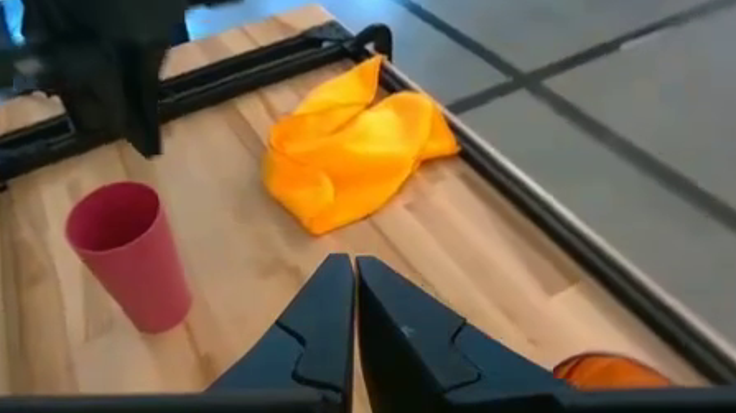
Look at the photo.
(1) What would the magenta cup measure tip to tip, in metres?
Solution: 0.141m
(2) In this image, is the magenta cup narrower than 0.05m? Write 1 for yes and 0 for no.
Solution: 0
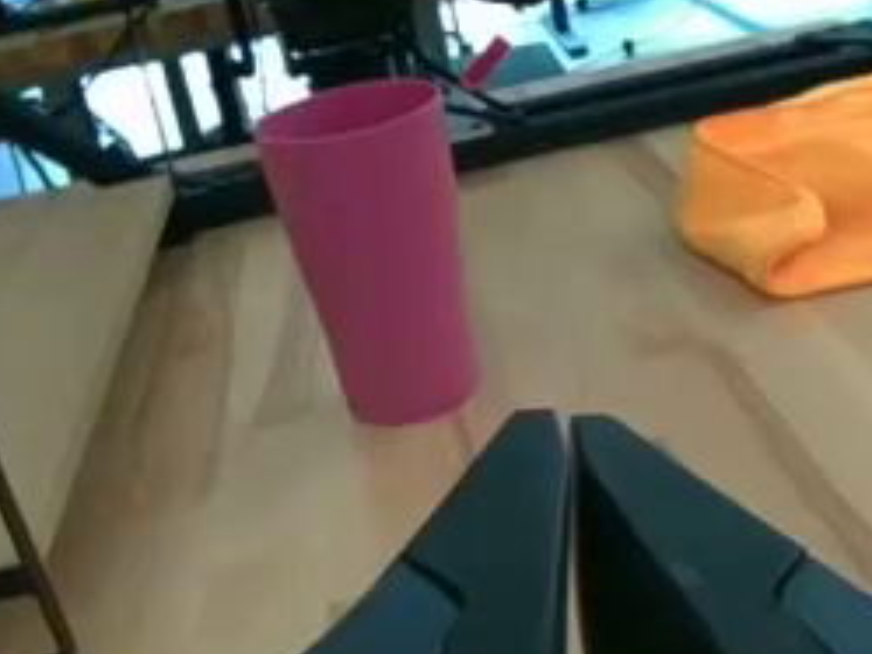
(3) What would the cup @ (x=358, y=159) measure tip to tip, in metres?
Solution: 0.147m
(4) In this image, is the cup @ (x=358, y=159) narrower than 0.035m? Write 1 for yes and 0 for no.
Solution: 0
